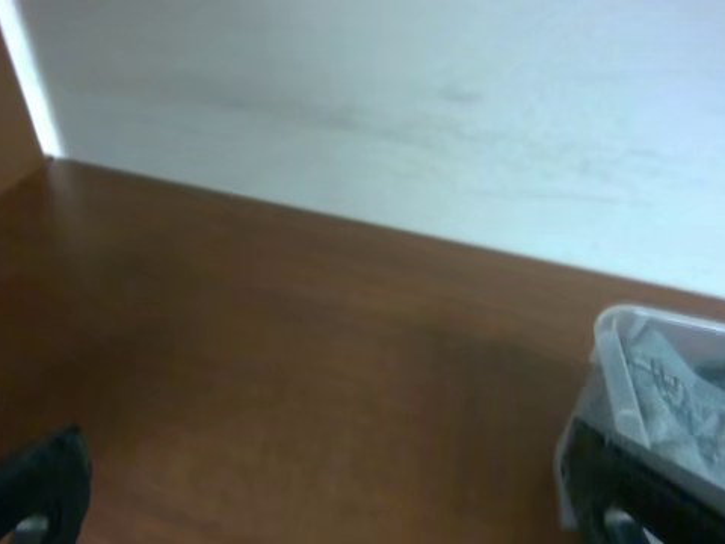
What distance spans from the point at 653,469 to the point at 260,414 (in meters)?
0.35

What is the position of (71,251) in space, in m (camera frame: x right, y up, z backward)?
(-0.319, 0.022, -0.515)

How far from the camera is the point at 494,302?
516 millimetres

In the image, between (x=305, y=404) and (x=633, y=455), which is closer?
(x=633, y=455)

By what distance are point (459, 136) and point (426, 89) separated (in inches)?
2.37

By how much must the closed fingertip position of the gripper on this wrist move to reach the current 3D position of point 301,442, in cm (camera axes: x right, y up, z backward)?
(-4.0, -9.7, -27.9)

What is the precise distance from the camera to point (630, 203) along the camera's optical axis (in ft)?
1.73

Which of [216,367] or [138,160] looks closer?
[216,367]

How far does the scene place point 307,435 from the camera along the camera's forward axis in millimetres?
378

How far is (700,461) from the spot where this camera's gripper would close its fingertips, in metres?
0.26

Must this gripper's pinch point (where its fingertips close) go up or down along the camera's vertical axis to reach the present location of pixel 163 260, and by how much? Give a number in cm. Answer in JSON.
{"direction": "up", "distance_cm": 4.6}

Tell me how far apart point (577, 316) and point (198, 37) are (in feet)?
1.63

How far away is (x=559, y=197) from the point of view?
0.54 meters

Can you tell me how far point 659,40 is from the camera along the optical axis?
43.4 cm

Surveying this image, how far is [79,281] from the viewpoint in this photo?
48.2 centimetres

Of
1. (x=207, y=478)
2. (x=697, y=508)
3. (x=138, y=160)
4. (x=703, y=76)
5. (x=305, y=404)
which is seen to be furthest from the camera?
(x=138, y=160)

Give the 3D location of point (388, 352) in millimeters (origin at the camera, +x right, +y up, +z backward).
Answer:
(23, -74, -451)

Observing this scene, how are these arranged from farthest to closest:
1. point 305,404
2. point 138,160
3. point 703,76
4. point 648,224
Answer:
point 138,160
point 648,224
point 703,76
point 305,404

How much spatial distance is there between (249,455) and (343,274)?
0.738 ft

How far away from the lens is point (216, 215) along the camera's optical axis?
592mm

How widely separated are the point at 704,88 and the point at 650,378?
30.8 cm

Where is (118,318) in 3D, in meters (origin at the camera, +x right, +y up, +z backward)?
(-0.232, -0.044, -0.450)

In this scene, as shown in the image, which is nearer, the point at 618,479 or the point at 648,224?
the point at 618,479

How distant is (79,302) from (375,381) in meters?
0.29

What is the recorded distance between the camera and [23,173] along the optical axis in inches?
24.27

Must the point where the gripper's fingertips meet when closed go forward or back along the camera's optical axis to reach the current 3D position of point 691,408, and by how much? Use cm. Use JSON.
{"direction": "forward", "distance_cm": 19.4}

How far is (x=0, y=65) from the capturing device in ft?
1.82
